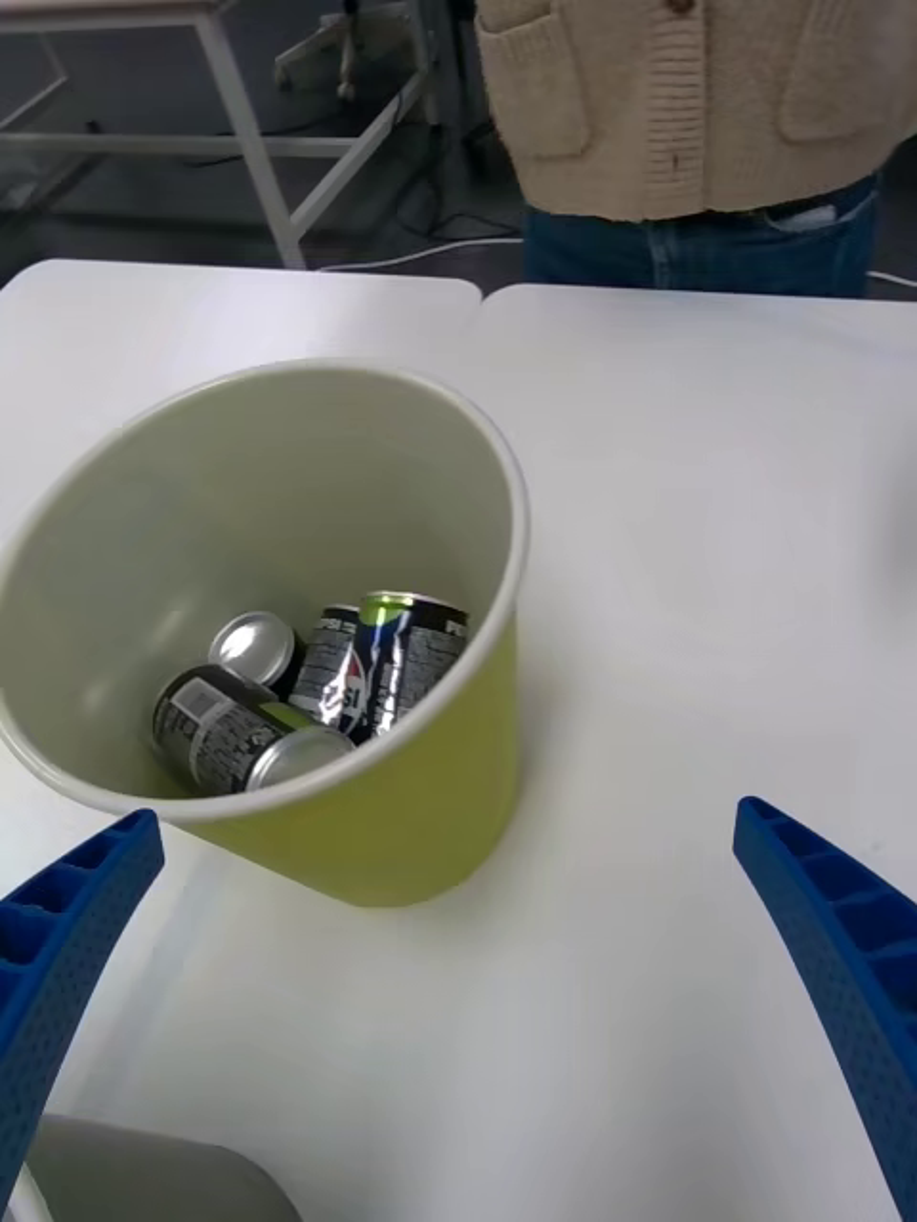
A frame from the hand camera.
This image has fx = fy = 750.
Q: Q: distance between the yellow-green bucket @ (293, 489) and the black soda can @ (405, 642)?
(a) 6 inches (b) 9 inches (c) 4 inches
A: c
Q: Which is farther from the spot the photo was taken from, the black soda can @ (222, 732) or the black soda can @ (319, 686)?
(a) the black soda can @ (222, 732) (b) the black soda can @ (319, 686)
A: b
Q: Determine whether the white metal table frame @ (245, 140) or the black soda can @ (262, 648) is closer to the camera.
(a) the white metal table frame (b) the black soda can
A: b
